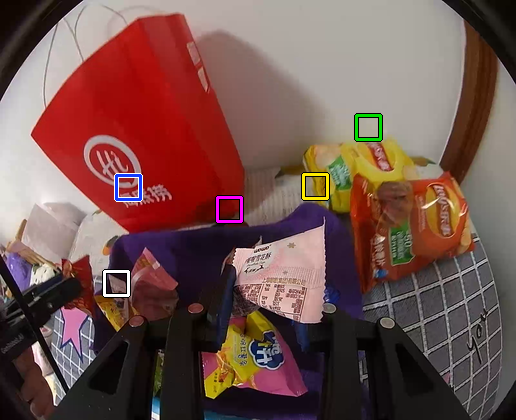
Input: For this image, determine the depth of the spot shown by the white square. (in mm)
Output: Approximately 161 millimeters.
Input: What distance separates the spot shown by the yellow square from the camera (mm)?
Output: Approximately 260 millimeters.
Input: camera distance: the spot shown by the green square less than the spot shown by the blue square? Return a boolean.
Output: False
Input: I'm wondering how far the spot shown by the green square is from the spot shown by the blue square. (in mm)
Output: Approximately 376 millimeters.
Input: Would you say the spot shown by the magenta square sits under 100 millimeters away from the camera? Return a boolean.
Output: False
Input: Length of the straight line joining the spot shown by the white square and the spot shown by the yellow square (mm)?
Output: Approximately 273 millimeters.
